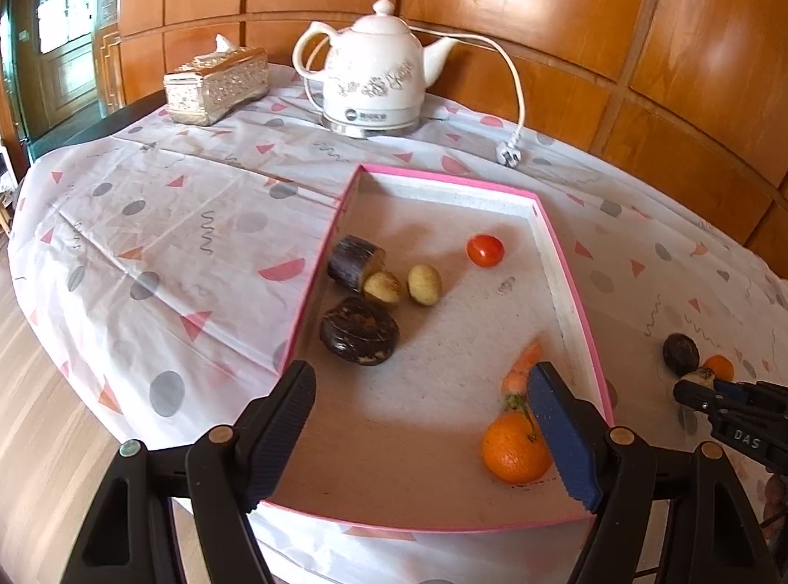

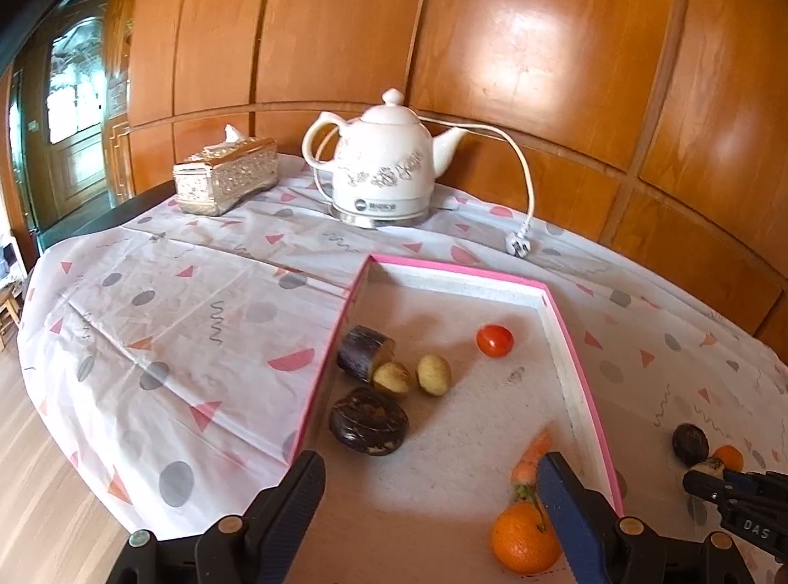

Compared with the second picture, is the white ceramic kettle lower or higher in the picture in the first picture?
higher

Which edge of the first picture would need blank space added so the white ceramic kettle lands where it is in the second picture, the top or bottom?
top

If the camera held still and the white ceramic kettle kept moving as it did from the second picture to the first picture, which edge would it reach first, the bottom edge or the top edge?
the top edge

